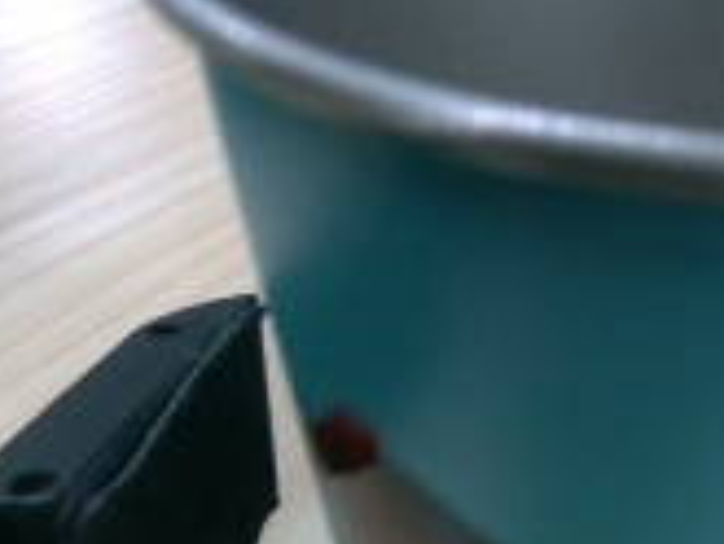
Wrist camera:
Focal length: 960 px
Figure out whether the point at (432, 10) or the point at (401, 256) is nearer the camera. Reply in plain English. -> Should be the point at (401, 256).
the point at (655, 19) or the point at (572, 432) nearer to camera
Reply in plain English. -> The nearer one is the point at (572, 432).
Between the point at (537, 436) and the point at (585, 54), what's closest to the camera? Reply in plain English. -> The point at (537, 436) is in front.
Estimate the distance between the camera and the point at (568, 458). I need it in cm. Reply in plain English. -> Estimated at 5.9 cm.
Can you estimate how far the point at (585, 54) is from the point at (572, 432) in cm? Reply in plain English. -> They're about 6.3 cm apart.
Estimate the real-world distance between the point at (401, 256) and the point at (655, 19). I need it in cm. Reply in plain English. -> I get 7.0 cm.
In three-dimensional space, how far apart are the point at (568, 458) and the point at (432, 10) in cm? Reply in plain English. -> About 5.8 cm apart.
